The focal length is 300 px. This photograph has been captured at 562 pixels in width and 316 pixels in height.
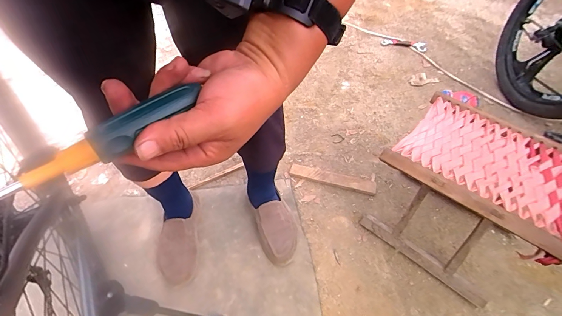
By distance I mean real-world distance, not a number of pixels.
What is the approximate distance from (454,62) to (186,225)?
3.969 feet

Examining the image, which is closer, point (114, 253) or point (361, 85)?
point (114, 253)

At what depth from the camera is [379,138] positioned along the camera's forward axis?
95.6 cm

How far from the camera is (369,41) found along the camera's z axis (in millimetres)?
1313

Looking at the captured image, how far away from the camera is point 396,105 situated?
3.397 feet

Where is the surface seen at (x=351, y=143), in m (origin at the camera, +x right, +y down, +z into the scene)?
(0.231, -0.049, 0.956)

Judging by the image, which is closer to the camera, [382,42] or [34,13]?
[34,13]

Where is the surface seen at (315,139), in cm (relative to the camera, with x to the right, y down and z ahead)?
(11.5, -6.1, 97.9)

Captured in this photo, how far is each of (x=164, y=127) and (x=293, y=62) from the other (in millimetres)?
111

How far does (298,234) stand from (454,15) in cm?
139.1

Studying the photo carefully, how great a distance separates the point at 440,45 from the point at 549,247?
42.23 inches

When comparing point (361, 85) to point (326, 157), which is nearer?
point (326, 157)

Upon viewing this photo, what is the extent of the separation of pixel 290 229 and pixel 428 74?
83.8cm

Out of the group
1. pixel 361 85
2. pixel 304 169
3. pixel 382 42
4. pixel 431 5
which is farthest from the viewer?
pixel 431 5

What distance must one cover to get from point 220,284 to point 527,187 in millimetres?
652

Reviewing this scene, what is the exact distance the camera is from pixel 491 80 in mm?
1068

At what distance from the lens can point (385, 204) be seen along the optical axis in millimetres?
815

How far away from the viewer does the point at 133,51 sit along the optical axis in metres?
0.421

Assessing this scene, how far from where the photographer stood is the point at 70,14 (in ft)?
1.243

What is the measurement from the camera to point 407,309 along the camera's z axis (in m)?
0.652

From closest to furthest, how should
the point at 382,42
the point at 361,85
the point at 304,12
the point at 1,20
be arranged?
the point at 304,12
the point at 1,20
the point at 361,85
the point at 382,42

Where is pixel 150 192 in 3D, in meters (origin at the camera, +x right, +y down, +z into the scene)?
(-0.302, 0.078, 0.700)

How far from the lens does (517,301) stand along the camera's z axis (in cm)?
64.2
